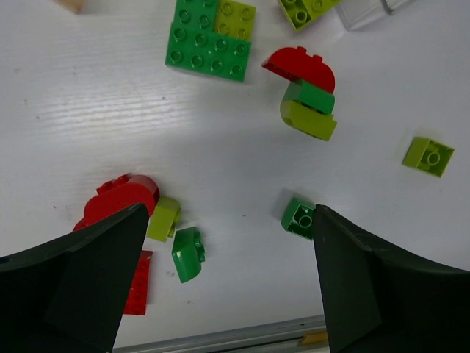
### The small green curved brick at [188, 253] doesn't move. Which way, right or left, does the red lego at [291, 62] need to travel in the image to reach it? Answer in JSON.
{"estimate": "left"}

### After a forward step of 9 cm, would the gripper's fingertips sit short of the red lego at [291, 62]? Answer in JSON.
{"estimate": true}

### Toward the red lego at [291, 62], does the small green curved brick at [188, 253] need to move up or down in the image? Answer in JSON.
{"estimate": "up"}

